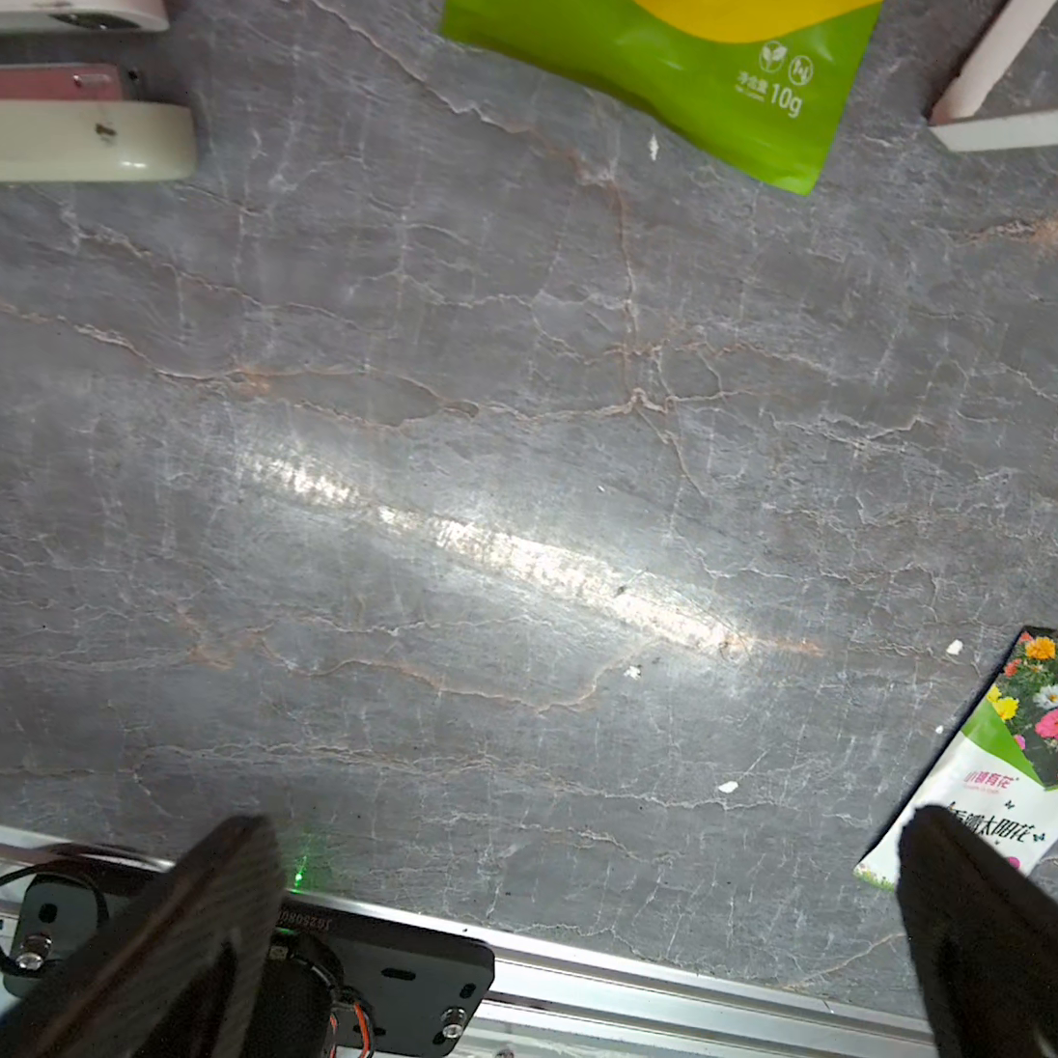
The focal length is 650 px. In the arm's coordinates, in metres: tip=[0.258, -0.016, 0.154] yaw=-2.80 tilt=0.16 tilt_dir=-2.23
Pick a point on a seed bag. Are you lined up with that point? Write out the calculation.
Seed bag: pixel (699, 6)
Where the gripper would land: (529, 465)
Error right in the picture ~ 0.050 m
Error up in the picture ~ 0.128 m
Picture right, in the arm's axes = (cos(yaw), sin(yaw)) = (cos(-2.80), sin(-2.80)) = (-0.942, -0.335)
Picture up, in the arm's axes = (-sin(yaw), cos(yaw)) = (0.335, -0.942)
Move = error right * picture right + error up * picture up = 0.050 * (-0.942, -0.335) + 0.128 * (0.335, -0.942) = (-0.004, -0.137) m
Goal = tip + move = (0.258, -0.016) + (-0.004, -0.137) = (0.254, -0.153) m
Distance to move = sqrt((-0.004)**2 + (-0.137)**2) = 0.137 m
Lined up (within 0.02 m)? 0.137 >= 0.02, so no
